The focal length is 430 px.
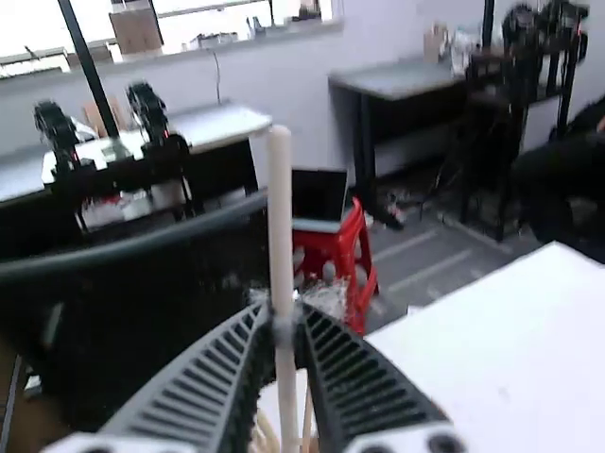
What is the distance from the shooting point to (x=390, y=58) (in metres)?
2.184

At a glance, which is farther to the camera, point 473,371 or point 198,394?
point 473,371

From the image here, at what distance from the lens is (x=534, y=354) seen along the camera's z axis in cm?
52.6

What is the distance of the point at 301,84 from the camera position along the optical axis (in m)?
2.071

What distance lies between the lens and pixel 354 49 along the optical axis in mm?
2102

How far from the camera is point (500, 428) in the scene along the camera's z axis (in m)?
0.458

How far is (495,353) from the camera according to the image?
0.538 m

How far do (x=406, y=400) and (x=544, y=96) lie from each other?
196.9 centimetres

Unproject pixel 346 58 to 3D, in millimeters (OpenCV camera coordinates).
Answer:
(211, -838, 2102)

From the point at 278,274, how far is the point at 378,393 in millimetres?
43

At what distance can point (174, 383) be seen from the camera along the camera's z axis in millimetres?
91

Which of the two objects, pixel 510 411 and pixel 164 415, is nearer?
pixel 164 415

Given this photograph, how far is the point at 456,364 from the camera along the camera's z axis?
53.5cm

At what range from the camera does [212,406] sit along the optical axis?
0.285ft

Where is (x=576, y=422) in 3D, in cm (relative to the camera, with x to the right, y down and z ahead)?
(28.6, 20.4, 44.6)

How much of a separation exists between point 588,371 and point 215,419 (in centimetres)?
55.0

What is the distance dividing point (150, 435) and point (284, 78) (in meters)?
2.089

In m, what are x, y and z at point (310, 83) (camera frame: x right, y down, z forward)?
(0.034, -0.709, 2.087)

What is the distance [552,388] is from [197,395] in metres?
0.518

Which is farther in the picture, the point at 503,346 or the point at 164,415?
the point at 503,346
